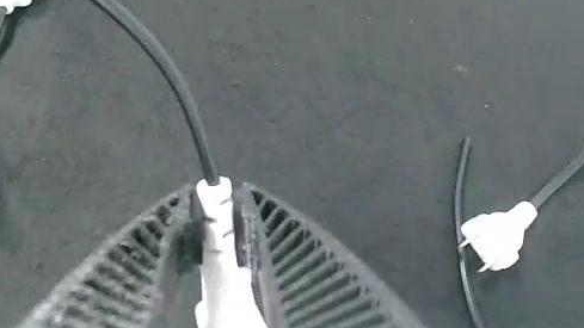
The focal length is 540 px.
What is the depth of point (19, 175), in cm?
23.6
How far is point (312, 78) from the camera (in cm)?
28.6
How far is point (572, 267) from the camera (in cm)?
24.5
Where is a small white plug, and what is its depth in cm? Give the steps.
Pixel: (495, 234)
Edge pixels: (493, 213), (510, 266)
Apparent size = sqrt((510 - 493)^2 + (266 - 213)^2) = 56 px
Actual size: about 2.5 cm
Distance from the camera = focal length * actual size / apparent size = 540 * 2.5 / 56 = 24.1 cm
